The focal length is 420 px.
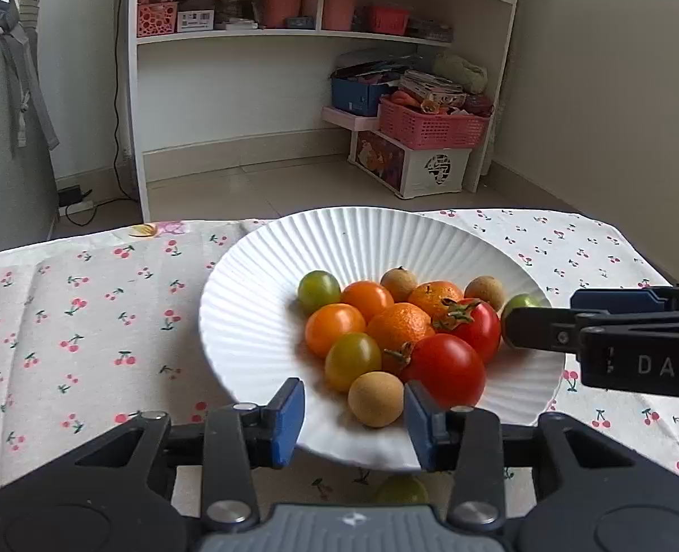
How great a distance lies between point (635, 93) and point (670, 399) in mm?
932

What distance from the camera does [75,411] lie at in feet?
0.629

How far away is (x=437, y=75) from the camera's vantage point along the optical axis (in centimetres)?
114.8

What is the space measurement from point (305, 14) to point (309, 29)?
2.18 inches

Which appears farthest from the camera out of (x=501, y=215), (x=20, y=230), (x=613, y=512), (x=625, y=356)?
(x=20, y=230)

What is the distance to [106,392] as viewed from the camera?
0.206m

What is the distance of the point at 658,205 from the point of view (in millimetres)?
821

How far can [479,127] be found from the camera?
1.122 metres

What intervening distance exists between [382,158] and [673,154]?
0.834m

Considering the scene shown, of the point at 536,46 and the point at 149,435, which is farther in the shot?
the point at 536,46

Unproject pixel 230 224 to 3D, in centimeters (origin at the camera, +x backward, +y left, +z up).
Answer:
(-34.0, 9.1, 4.3)

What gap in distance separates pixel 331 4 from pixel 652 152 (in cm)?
91.0

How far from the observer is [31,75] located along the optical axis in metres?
0.513

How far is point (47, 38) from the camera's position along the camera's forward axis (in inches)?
29.02

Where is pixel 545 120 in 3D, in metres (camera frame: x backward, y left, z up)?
(-1.054, -0.592, 0.457)

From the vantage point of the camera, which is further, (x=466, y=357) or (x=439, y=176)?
(x=439, y=176)

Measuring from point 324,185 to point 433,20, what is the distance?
670mm

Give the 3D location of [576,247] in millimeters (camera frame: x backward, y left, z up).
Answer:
(-387, -245, 32)

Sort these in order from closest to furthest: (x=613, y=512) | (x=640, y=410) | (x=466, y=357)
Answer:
(x=613, y=512) → (x=466, y=357) → (x=640, y=410)

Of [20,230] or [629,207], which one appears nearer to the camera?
[20,230]

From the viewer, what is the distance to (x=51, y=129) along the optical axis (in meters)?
0.602

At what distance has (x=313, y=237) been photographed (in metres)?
0.297

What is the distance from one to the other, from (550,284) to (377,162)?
1.001 metres
